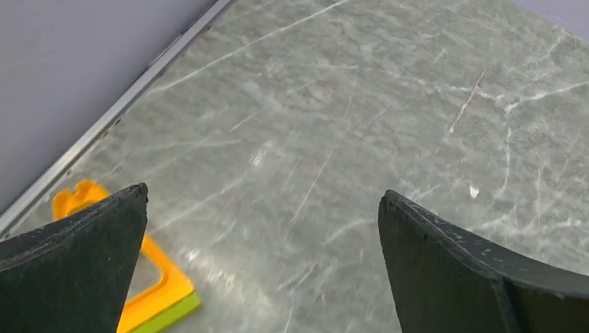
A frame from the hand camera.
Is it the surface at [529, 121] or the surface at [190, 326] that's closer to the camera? The surface at [190, 326].
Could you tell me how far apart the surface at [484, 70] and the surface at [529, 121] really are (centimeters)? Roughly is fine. 7 cm.
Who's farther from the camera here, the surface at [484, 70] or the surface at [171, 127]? The surface at [484, 70].
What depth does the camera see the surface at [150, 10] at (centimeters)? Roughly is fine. 38 cm.
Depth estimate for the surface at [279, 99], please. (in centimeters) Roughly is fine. 41 cm.
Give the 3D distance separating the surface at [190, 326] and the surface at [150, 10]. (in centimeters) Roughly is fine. 29 cm.
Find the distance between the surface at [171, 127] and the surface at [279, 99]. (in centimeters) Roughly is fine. 11 cm.
